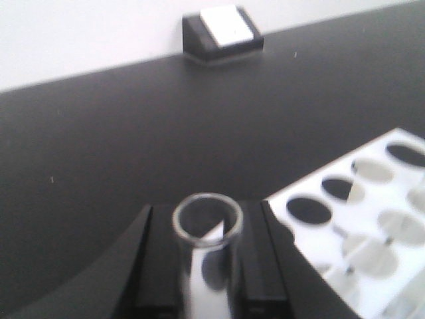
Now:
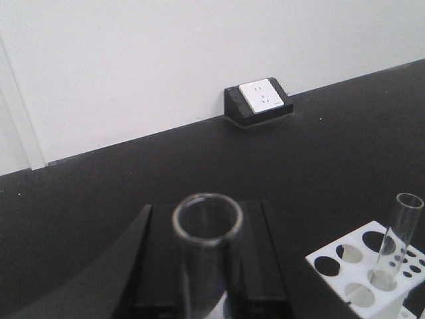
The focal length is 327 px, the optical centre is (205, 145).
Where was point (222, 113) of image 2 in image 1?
[181, 47]
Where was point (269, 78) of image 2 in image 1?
[236, 6]
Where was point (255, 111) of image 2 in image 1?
[220, 45]
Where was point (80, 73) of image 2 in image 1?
out of view
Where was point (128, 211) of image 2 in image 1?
[49, 156]
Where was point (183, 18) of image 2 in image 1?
out of view
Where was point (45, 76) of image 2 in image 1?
out of view
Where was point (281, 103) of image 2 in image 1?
[250, 36]
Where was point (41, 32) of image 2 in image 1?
out of view
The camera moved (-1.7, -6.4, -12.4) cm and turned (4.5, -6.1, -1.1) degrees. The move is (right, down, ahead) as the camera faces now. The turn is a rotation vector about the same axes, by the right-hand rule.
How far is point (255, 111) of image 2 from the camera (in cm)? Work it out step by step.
Same point in image 1: (220, 45)
Lens distortion: small
With the camera's turn undone = (220, 45) rotated by (-4.5, 6.1, 1.1) degrees = (256, 72)
Parallax in y = 72 - 111 = -39 px
Pixels from centre = 72 - 145 = -73 px
Depth = (focal length * move down - pixels from centre * move ahead) / parallax = (327 * (-6.4) - (-73) * (-12.4)) / (-39) = (-2092.8 - 905.2) / (-39) = -2998 / (-39) = 76.9 cm
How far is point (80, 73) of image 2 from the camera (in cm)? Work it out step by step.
Same point in image 1: out of view, so can't triangulate
Depth ≈ 62.3 cm
